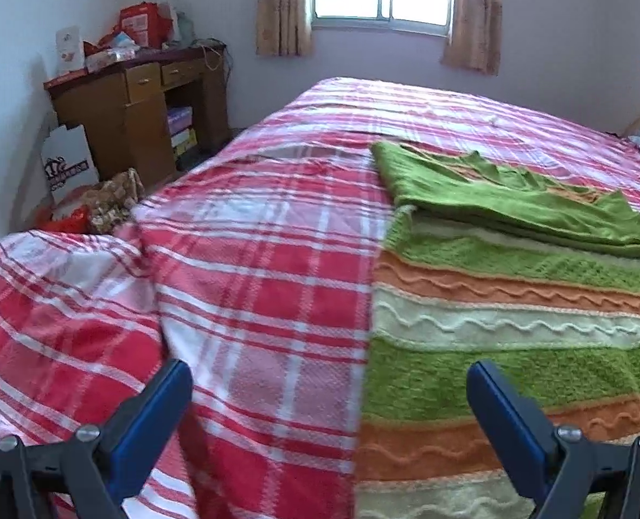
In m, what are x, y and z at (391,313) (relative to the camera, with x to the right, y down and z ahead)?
(0.046, 0.034, 0.206)

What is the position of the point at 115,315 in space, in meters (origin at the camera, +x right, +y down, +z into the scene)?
(-0.139, 0.037, 0.192)

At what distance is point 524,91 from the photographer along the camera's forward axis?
1.745 meters

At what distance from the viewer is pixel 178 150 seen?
1.765 m

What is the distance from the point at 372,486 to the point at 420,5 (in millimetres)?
2478

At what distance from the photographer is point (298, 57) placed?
195.3cm

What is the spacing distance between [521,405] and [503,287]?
177 millimetres

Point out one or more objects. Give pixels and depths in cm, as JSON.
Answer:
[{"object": "wooden desk", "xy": [141, 116], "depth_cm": 130.3}, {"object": "red plaid bed", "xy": [255, 278], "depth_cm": 24.0}]

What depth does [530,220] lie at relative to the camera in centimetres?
29.8

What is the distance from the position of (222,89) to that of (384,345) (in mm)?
2337

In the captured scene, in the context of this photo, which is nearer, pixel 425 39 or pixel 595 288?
pixel 595 288

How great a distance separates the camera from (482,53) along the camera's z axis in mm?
1618

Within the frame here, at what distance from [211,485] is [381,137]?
52.6cm

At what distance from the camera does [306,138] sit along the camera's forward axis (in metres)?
0.501

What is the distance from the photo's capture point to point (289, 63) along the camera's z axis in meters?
1.987

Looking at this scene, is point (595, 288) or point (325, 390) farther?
point (595, 288)

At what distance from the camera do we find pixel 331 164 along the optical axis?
40.1 cm

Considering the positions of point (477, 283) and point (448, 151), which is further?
point (448, 151)
